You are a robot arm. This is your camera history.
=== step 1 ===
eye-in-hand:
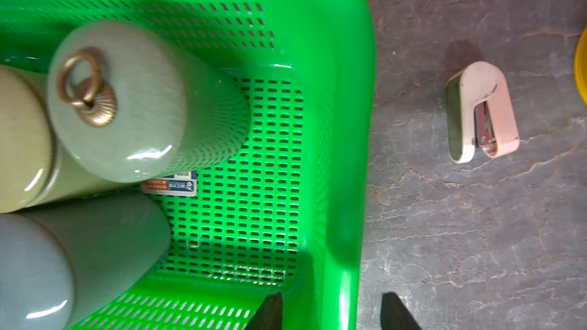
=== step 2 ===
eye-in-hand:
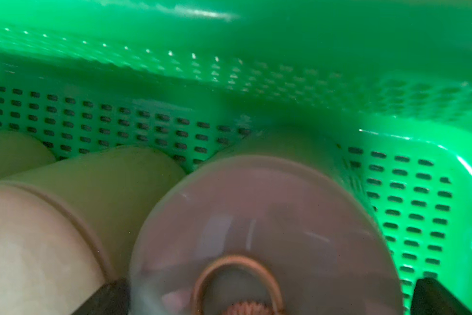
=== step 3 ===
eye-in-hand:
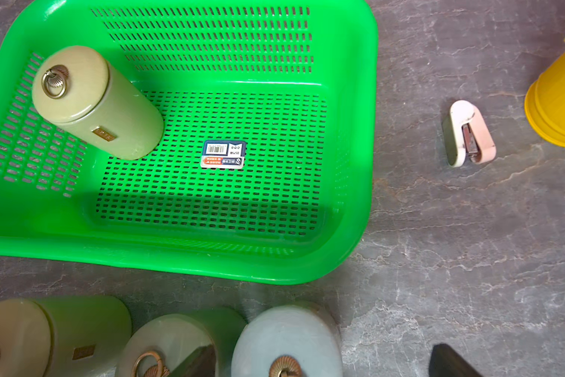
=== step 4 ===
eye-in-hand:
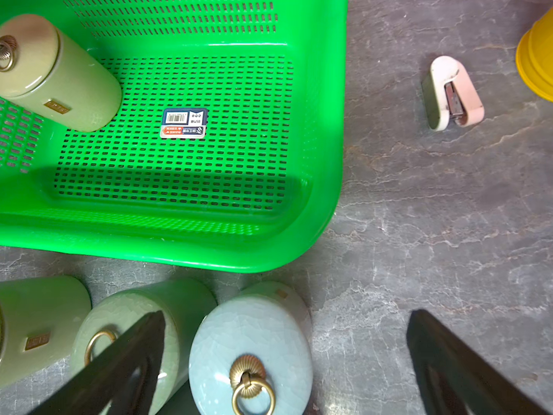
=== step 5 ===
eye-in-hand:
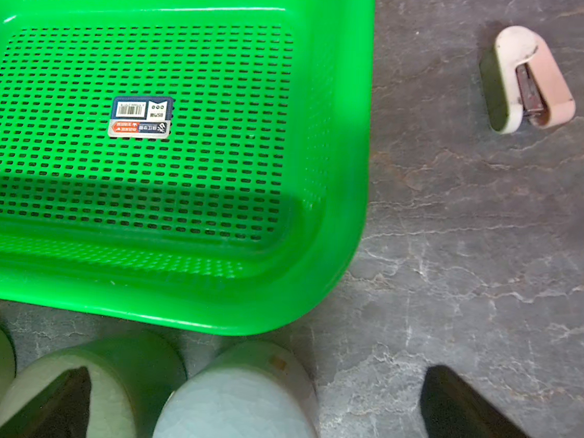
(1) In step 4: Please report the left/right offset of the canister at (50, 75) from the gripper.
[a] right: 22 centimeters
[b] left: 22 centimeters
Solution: b
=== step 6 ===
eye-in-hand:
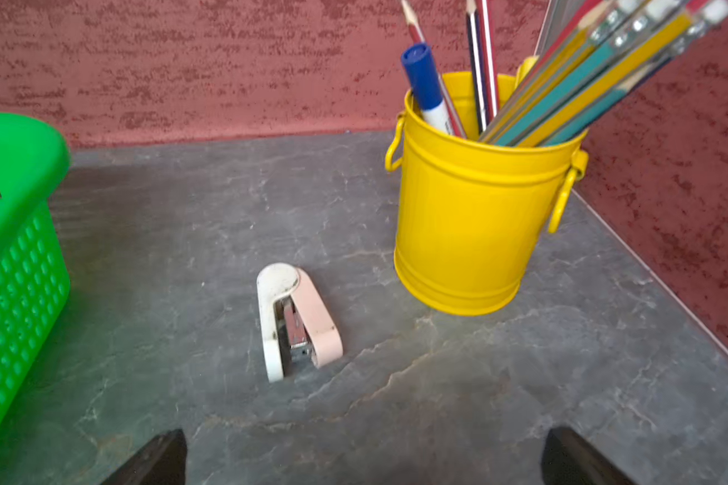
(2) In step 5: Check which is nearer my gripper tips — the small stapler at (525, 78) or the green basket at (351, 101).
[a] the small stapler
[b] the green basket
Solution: b
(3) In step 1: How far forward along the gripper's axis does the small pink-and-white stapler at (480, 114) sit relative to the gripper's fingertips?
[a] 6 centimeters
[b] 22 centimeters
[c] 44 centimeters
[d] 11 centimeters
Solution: d
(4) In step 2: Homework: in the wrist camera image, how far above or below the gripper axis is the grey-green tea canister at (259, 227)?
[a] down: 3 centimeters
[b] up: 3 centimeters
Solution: b
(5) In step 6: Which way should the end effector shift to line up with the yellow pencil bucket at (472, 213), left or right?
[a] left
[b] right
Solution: b
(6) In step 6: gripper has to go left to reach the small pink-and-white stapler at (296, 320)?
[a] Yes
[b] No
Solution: a
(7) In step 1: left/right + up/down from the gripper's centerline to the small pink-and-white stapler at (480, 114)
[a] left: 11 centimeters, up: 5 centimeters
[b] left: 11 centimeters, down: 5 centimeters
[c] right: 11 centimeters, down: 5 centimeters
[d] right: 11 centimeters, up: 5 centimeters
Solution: d
